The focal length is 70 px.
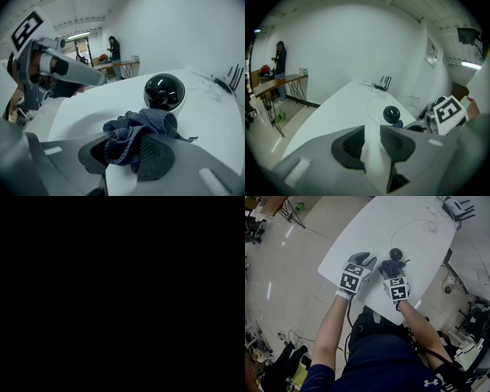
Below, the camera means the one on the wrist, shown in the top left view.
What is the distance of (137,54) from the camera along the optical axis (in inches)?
49.50

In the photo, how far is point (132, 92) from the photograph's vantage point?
26.8cm

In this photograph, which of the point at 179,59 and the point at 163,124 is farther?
the point at 179,59

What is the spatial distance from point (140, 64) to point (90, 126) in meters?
1.467

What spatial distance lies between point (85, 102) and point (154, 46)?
3.986 ft

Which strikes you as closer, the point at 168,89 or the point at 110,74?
the point at 168,89

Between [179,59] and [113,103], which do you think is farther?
[179,59]

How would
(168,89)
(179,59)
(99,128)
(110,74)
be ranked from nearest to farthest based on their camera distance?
(168,89) → (99,128) → (179,59) → (110,74)

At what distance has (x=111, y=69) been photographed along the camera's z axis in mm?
2550

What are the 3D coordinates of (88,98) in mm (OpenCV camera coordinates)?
(-149, 1, 277)

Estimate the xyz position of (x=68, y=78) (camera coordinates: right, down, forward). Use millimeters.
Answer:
(-70, -25, 74)

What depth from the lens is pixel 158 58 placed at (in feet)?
2.886

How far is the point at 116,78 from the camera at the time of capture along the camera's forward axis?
2.438m

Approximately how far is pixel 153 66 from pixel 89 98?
1151mm

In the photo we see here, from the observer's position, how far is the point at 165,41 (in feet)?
2.092

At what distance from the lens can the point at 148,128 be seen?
0.084 meters

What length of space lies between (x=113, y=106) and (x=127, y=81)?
0.209 m

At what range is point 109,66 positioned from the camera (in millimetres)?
1212

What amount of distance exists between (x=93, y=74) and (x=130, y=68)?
1.748 metres

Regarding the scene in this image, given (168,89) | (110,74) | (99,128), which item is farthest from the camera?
(110,74)

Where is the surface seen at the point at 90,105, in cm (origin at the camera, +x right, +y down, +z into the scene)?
(-11.6, 2.8, 23.2)

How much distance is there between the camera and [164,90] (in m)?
0.078

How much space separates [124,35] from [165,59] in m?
1.396
